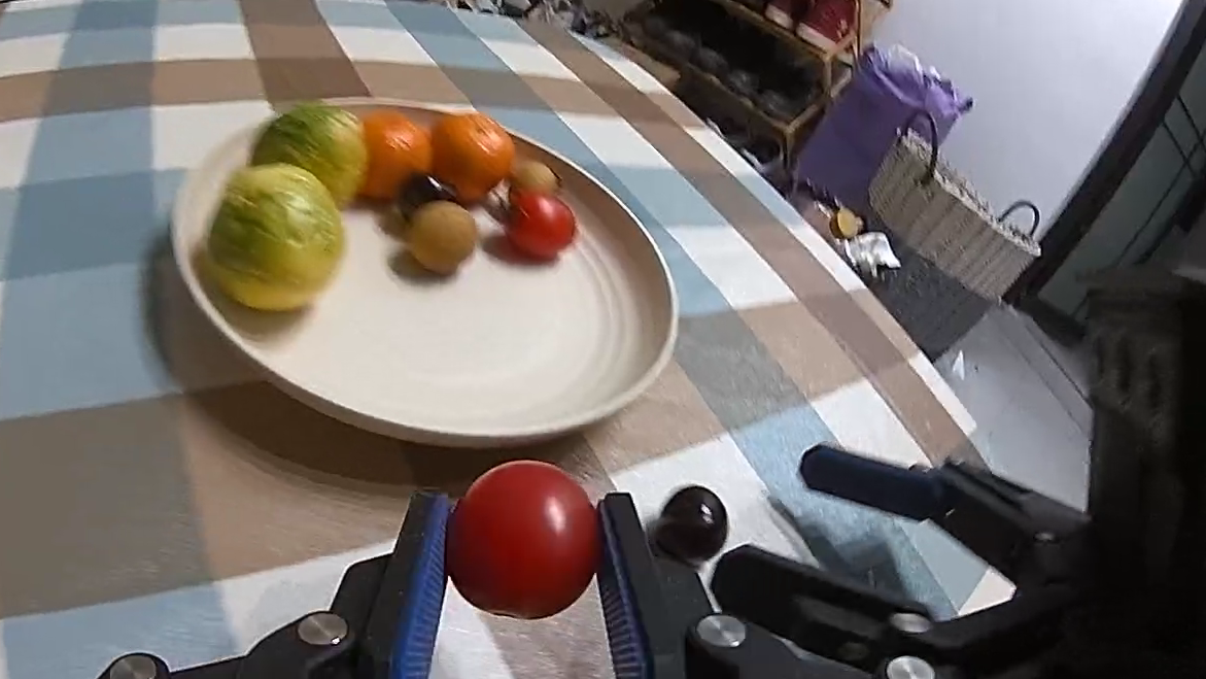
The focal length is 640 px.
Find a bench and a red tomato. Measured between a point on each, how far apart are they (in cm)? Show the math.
Bench: pixel (76, 523), depth ≈ 14.8 cm
Red tomato: pixel (524, 539), depth ≈ 10.9 cm
Gap across the image ≈ 13.4 cm
Depth gap = 14.8 − 10.9 = 3.9 cm
Distance = √(gap across the image² + depth gap²) = √(13.4² + 3.9²) = 14.0 cm
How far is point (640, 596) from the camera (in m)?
0.089
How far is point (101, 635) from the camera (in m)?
0.131
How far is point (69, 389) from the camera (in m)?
0.175
